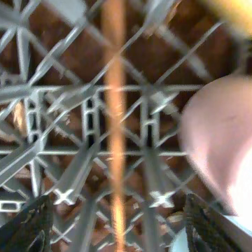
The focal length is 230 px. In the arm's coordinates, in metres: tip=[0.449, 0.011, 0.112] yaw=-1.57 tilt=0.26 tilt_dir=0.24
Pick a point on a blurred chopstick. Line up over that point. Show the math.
Blurred chopstick: pixel (116, 127)
Where the gripper would land: (127, 141)
Gap right in the picture ≈ -0.009 m
Gap up in the picture ≈ 0.013 m
Picture right, in the arm's axes = (cos(yaw), sin(yaw)) = (cos(-1.57), sin(-1.57)) = (0.001, -1.000)
Picture up, in the arm's axes = (-sin(yaw), cos(yaw)) = (1.000, 0.001)
Move = gap right × picture right + gap up × picture up = -0.009 × (0.001, -1.000) + 0.013 × (1.000, 0.001) = (0.013, 0.009) m
New position = tip + move = (0.449, 0.011) + (0.013, 0.009) = (0.462, 0.020) m
Distance to move = √(0.013² + 0.009²) = 0.016 m
Lined up to begin with (within 0.02 m)? 0.016 < 0.02, so yes
